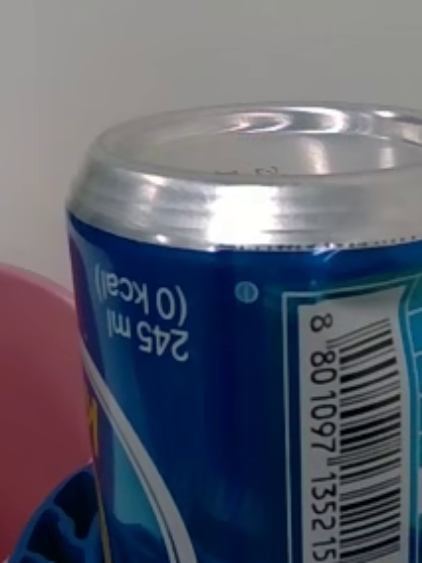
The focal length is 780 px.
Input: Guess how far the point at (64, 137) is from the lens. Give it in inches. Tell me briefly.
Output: The point at (64, 137) appears at a camera distance of 14.0 inches.
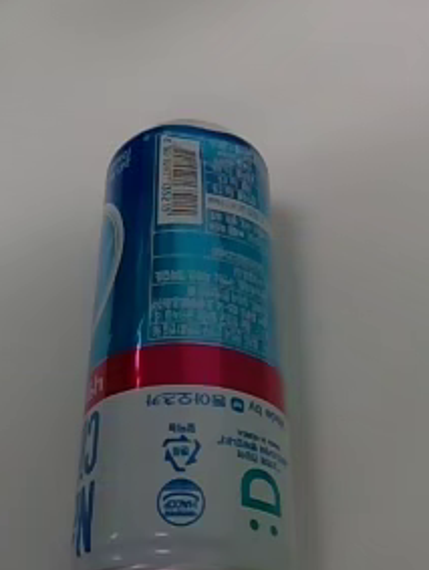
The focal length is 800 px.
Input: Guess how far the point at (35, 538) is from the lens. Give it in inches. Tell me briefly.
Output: The point at (35, 538) appears at a camera distance of 8.7 inches.
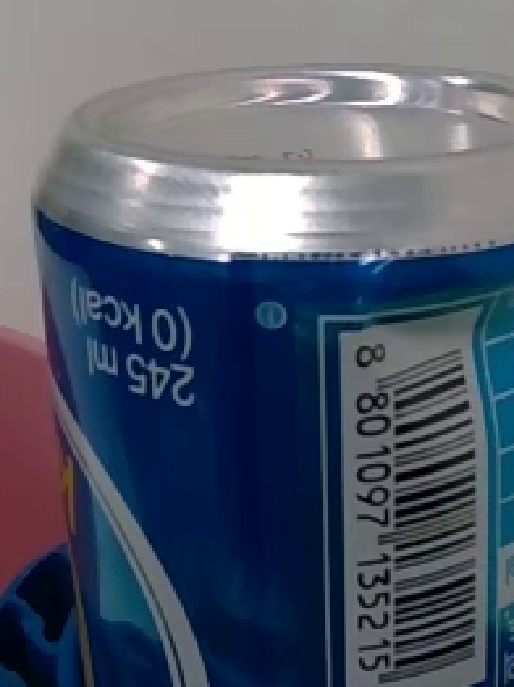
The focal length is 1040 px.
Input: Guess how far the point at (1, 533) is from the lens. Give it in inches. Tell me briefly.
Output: The point at (1, 533) appears at a camera distance of 13.9 inches.
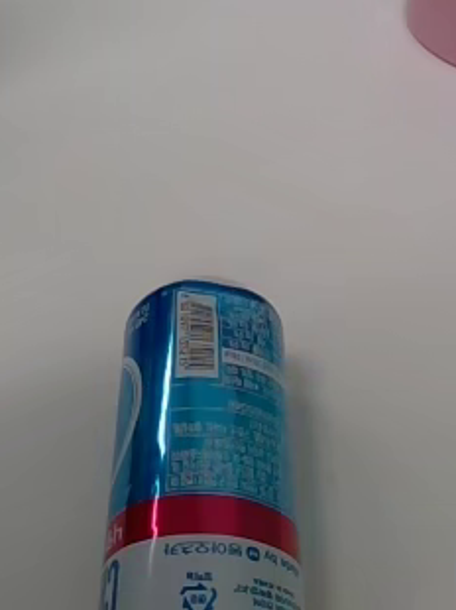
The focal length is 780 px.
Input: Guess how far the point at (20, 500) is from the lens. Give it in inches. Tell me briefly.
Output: The point at (20, 500) appears at a camera distance of 9.7 inches.
